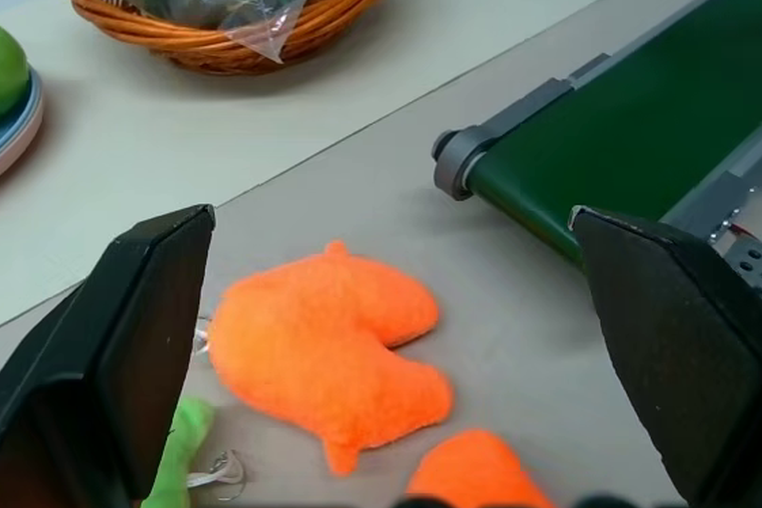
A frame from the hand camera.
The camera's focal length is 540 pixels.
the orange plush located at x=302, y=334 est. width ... 9.8 cm
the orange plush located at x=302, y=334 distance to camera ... 22.7 cm
